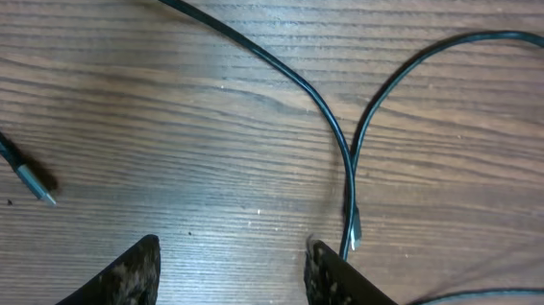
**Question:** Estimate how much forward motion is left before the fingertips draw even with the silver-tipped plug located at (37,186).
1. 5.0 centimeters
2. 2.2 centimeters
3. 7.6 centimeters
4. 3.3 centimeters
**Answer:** 3

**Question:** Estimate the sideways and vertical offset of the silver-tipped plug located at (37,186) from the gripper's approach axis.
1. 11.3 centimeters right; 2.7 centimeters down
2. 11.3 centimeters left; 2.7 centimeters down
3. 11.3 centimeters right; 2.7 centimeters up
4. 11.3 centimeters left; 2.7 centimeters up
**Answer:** 2

